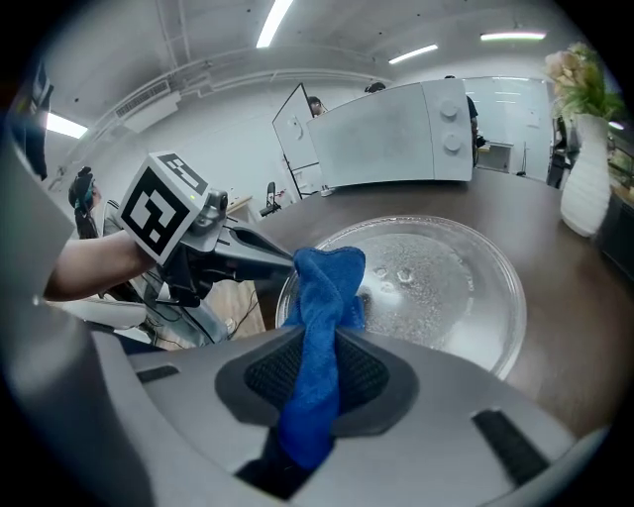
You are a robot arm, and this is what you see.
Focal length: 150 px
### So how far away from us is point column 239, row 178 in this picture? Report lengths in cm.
Approximately 254.5 centimetres.

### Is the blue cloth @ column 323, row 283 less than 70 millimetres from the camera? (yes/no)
No.

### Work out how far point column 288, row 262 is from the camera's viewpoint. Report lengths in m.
Approximately 0.182 metres.

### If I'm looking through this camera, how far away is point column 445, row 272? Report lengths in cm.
Approximately 12.5 centimetres.

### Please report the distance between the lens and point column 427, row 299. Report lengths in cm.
Approximately 11.4 centimetres.

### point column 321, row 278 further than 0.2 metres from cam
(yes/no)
No.

